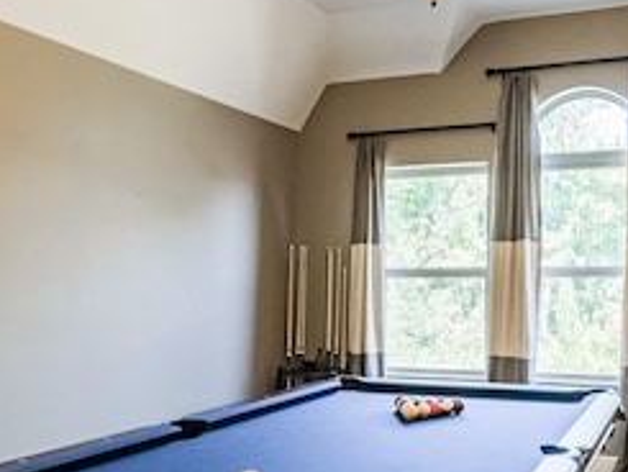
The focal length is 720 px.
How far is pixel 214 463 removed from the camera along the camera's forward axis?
1.98m

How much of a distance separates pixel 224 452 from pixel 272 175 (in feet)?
10.5

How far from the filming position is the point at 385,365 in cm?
506

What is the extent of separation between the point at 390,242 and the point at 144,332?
188 centimetres

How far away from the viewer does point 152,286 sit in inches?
161

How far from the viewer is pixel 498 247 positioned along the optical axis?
14.9ft

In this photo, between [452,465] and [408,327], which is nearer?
[452,465]

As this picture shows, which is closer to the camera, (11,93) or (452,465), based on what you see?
(452,465)

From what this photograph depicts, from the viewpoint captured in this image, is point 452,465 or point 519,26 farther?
point 519,26

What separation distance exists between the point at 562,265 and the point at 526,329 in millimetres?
520

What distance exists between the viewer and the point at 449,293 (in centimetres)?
494

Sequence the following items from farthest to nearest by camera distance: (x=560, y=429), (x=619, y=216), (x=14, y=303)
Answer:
(x=619, y=216)
(x=14, y=303)
(x=560, y=429)

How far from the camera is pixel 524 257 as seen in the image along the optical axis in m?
4.43

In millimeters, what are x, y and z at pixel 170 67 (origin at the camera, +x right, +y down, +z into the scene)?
(-730, -904, 4182)

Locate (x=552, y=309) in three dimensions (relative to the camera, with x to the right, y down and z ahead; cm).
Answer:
(159, 49, 456)

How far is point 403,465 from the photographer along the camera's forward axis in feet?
6.10

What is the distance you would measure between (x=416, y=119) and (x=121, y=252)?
2.18 metres

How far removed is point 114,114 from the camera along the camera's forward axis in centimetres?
388

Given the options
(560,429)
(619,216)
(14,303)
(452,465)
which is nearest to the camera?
(452,465)

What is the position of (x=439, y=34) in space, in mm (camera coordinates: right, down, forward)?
(849, -1310, 4696)

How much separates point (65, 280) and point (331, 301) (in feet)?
6.52

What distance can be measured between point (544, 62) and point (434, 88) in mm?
773

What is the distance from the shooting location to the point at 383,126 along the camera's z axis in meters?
5.11
